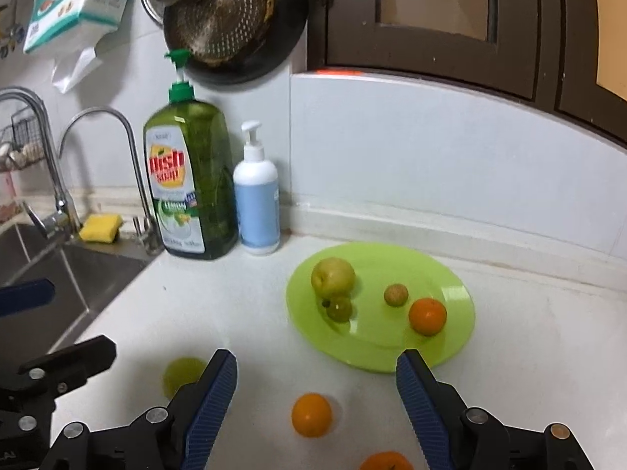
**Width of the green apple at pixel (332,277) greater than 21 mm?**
Yes

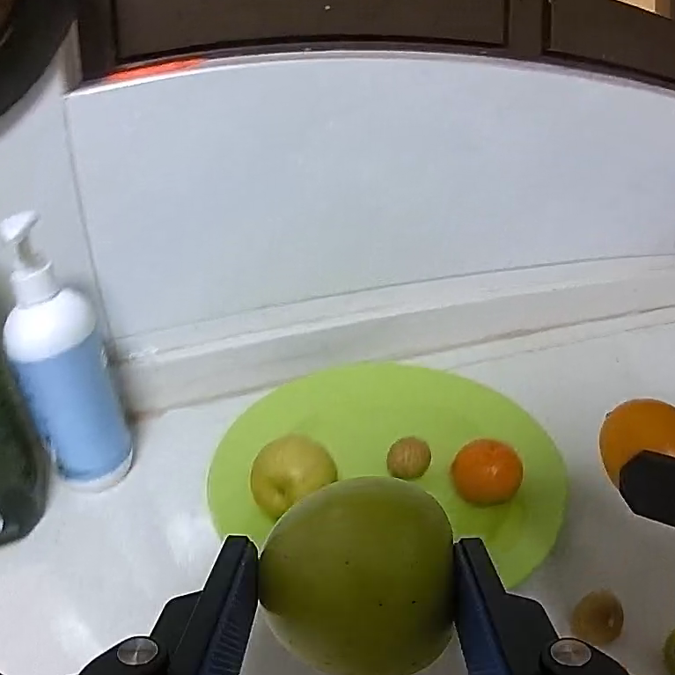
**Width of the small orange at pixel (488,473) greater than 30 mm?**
Yes

